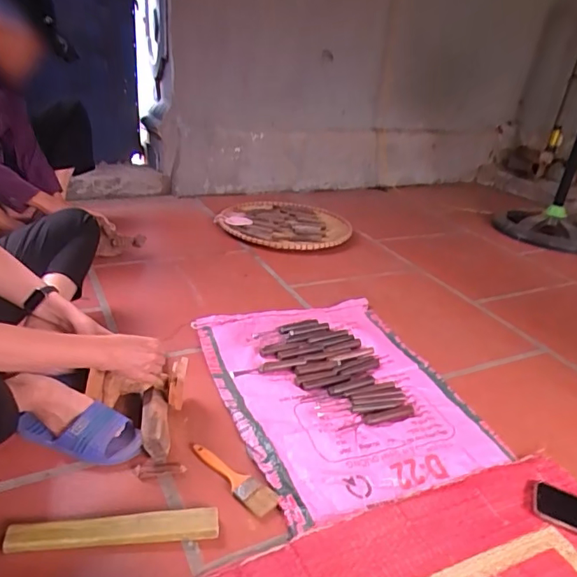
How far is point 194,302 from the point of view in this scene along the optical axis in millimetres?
1277

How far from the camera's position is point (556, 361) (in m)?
1.208

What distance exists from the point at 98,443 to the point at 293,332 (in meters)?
0.533

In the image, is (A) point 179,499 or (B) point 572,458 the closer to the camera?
(A) point 179,499

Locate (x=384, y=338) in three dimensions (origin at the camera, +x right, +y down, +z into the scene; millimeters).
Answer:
(236, 123, 1217)

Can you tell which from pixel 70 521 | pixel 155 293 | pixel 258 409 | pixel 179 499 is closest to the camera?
pixel 70 521

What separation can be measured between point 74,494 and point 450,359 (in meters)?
0.962

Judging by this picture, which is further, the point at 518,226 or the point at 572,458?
the point at 518,226

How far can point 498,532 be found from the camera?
0.767m

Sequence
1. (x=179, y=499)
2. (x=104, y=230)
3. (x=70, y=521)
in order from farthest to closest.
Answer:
(x=104, y=230) > (x=179, y=499) > (x=70, y=521)

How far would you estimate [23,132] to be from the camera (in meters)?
1.326

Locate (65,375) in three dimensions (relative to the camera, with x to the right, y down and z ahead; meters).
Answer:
(-0.421, 0.164, 0.936)

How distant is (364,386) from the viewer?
1.046 metres

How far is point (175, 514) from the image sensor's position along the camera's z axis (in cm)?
71.5

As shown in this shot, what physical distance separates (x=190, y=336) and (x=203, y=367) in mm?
136

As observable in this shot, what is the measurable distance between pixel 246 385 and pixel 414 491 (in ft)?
1.242

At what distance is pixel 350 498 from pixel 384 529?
71mm

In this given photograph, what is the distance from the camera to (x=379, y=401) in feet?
3.300

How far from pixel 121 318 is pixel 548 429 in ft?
3.224

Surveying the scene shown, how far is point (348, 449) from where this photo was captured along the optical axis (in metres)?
0.880

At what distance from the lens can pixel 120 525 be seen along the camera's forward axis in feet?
2.254

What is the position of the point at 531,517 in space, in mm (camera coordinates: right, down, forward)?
(391, 368, 795)

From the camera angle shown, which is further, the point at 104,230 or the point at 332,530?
the point at 104,230
